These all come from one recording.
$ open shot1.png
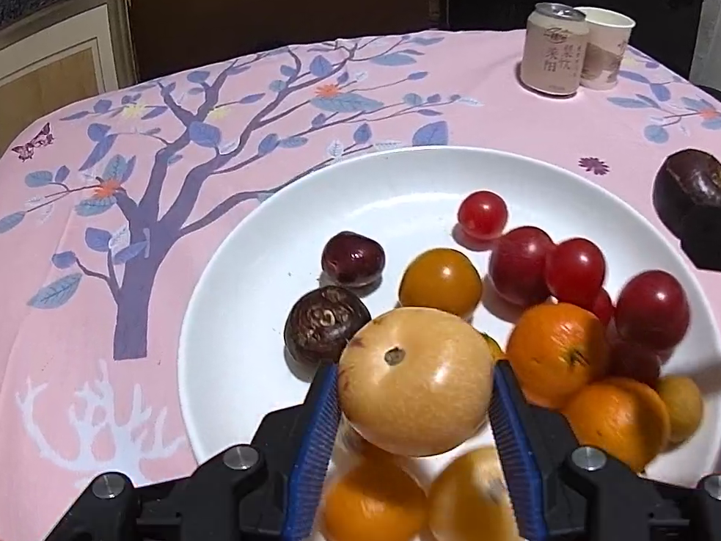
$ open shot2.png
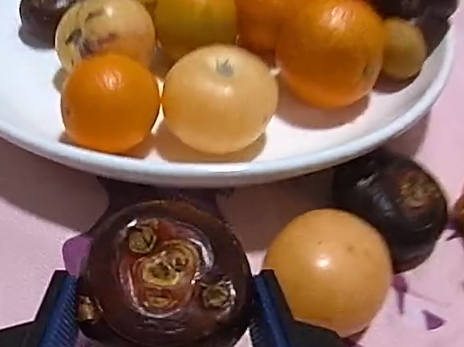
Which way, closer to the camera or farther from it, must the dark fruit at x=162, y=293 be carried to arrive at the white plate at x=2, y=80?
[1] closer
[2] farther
[2] farther
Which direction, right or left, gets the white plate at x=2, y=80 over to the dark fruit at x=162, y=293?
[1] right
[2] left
[1] right
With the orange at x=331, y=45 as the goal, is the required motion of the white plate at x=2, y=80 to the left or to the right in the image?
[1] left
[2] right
[2] right
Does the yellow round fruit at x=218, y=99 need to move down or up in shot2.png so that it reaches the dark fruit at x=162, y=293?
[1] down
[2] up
[1] down
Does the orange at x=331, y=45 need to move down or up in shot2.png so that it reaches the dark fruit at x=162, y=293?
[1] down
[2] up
[1] down
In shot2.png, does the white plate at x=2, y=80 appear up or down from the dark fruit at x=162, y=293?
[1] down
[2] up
[2] up
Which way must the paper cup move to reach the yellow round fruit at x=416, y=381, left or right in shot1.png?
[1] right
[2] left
[2] left
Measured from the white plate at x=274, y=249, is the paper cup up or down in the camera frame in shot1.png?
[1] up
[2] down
[1] up
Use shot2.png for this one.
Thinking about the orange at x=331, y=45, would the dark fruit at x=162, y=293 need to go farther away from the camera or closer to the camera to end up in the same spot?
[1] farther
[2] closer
[1] farther
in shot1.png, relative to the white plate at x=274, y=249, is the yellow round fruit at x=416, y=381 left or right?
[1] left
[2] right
[2] right
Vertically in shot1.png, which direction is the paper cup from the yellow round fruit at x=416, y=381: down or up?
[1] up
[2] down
[1] up
